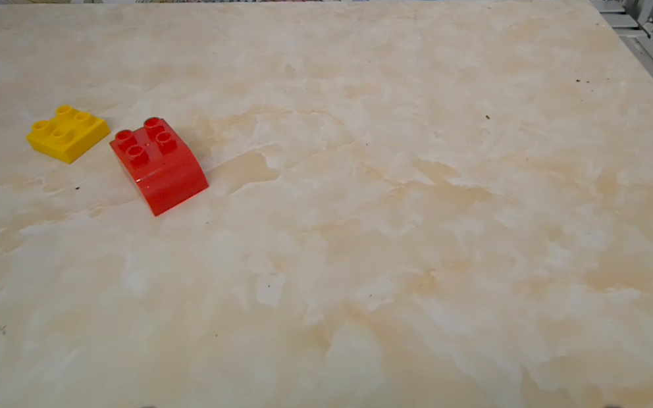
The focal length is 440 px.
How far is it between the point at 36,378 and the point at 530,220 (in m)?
0.237

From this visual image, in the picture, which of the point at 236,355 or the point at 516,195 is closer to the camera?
the point at 236,355

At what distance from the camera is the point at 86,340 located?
0.206 meters

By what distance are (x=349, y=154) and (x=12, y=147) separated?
20.7 centimetres

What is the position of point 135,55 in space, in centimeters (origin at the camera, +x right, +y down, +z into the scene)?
(-14.6, -10.9, 36.1)

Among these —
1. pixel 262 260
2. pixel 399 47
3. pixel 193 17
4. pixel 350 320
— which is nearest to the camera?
pixel 350 320

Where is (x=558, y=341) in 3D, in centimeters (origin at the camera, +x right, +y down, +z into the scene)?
(10.2, 5.6, 18.4)

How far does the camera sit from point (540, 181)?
0.247 meters

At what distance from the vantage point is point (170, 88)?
33.0cm

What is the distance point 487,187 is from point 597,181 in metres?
0.067

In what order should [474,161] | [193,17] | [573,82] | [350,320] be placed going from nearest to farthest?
1. [350,320]
2. [474,161]
3. [573,82]
4. [193,17]

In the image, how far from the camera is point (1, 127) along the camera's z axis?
0.309 meters

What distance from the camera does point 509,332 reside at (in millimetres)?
189

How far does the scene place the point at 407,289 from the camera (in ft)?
0.682

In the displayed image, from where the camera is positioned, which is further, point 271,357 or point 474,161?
point 474,161

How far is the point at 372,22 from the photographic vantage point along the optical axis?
1.255 ft

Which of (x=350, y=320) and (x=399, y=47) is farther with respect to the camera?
(x=399, y=47)

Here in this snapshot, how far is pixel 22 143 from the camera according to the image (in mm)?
297

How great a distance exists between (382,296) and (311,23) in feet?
0.859

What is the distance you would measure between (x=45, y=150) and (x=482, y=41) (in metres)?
0.319

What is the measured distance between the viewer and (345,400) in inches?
7.01

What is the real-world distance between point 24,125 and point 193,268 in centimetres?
17.2

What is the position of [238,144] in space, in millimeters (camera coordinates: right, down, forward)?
(-53, -36, 285)
